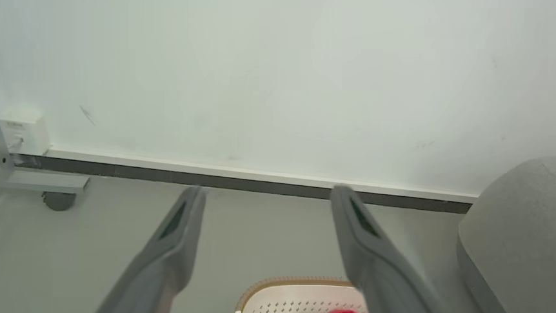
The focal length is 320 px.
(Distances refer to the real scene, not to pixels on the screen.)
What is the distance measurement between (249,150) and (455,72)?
1.640ft

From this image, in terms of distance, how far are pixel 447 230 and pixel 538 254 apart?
366mm

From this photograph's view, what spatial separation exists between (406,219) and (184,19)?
29.41 inches

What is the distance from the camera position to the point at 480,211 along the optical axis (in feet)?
2.11

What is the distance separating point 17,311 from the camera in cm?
48.3

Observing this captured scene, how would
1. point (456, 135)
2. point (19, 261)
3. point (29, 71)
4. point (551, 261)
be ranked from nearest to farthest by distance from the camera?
point (551, 261) → point (19, 261) → point (29, 71) → point (456, 135)

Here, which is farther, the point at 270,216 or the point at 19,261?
the point at 270,216

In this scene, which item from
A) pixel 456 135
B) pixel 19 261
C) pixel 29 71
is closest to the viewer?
pixel 19 261

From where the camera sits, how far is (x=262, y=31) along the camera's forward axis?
25.67 inches

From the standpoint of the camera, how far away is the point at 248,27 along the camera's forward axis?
0.65 metres

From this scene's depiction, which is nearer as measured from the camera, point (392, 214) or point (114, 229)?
point (114, 229)

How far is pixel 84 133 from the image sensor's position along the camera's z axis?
29.24 inches

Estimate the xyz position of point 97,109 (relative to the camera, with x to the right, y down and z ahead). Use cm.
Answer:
(-41.9, -11.0, 71.3)

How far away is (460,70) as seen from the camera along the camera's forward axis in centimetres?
72.0

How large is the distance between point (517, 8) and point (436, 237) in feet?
1.80

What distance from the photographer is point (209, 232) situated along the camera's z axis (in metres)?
0.72

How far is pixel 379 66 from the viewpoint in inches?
27.73

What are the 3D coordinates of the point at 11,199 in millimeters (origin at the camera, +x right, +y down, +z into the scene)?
(-615, 99, 675)

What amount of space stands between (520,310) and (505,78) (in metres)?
0.49

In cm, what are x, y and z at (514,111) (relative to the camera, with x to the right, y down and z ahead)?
(56.9, -10.8, 78.0)

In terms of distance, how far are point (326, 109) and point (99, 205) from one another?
582 mm

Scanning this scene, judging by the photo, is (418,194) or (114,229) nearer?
(114,229)

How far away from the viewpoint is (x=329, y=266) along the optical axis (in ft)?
2.29
